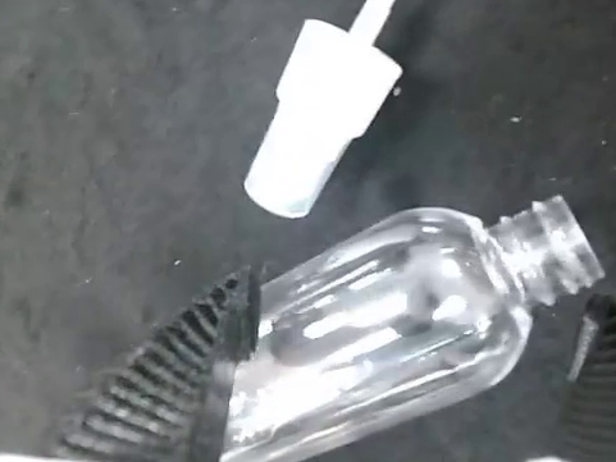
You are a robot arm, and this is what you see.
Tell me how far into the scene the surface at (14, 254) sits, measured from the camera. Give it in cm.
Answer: Maybe 18.3 cm.
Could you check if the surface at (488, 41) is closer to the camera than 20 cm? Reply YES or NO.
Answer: YES
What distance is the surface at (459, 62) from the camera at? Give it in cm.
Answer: 12.5 cm, roughly.
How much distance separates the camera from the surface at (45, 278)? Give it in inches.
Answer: Maybe 7.2 in.
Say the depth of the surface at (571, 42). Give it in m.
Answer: 0.117 m or so.
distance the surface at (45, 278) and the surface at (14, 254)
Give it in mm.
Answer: Approximately 12 mm.
